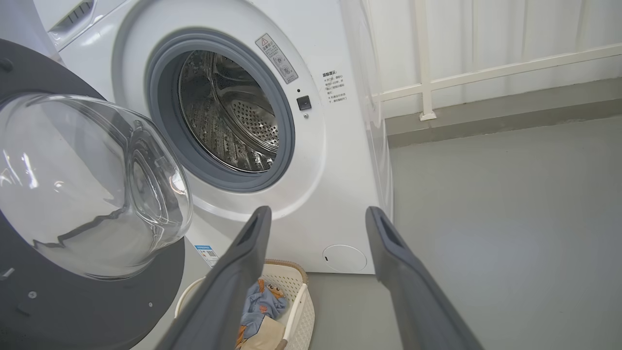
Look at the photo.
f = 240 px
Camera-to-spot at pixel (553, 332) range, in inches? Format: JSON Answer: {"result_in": 15.2}
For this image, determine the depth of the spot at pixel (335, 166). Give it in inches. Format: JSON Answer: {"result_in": 17.3}
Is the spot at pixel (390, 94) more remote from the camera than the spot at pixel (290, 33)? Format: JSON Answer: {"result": true}
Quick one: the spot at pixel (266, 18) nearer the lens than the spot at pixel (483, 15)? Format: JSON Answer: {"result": true}
